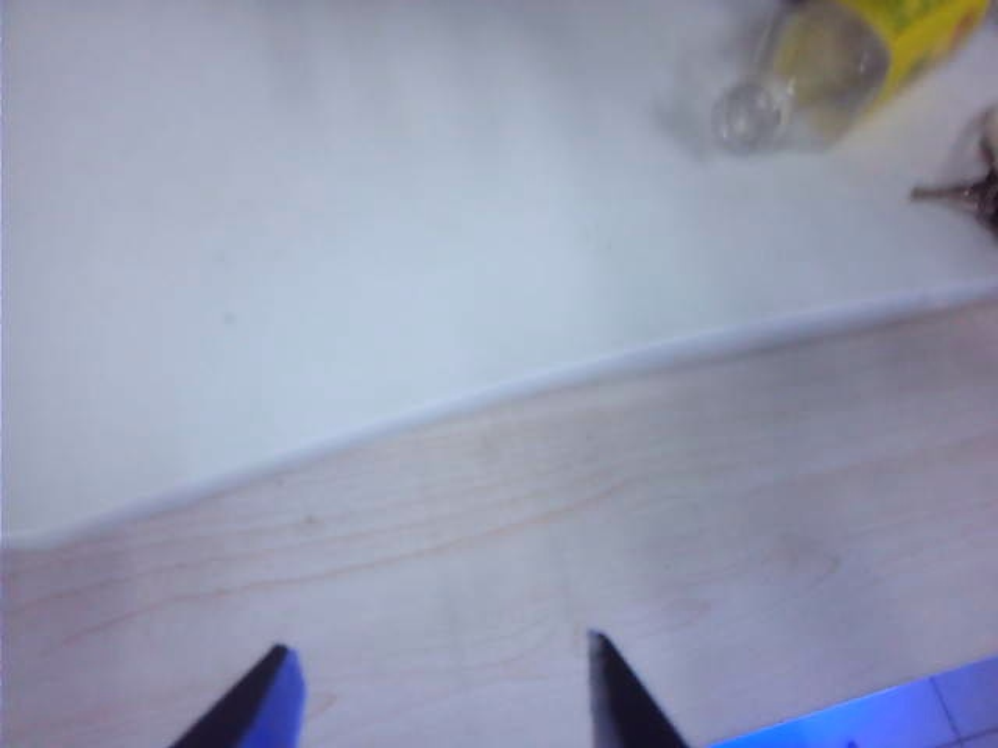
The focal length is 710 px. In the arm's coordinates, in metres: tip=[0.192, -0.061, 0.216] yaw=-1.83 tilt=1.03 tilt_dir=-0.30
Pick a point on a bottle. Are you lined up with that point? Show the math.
Bottle: pixel (836, 55)
Going straight down, the gripper lands at: (443, 732)
Gap right in the picture ≈ 0.159 m
Gap up in the picture ≈ 0.276 m
Picture right, in the arm's axes = (cos(yaw), sin(yaw)) = (cos(-1.83), sin(-1.83)) = (-0.256, -0.967)
Picture up, in the arm's axes = (-sin(yaw), cos(yaw)) = (0.967, -0.256)
Move = gap right × picture right + gap up × picture up = 0.159 × (-0.256, -0.967) + 0.276 × (0.967, -0.256) = (0.226, -0.224) m
Target = tip + move = (0.192, -0.061) + (0.226, -0.224) = (0.418, -0.285) m
Length of the move = √(0.226² + (-0.224)²) = 0.318 m
Lined up (within 0.02 m)? 0.318 ≥ 0.02, so no
